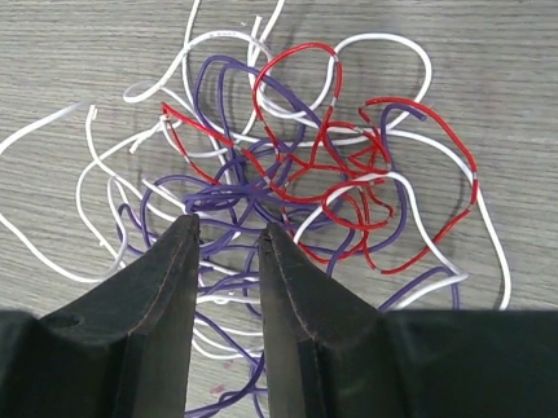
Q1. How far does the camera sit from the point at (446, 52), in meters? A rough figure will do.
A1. I'd estimate 0.17 m.

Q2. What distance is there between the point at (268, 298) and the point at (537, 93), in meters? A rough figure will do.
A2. I'd say 0.12 m.

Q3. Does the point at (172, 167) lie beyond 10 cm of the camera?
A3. Yes.

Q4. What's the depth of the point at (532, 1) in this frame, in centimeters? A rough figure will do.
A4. Approximately 16 cm.

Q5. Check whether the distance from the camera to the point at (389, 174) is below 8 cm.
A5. No.

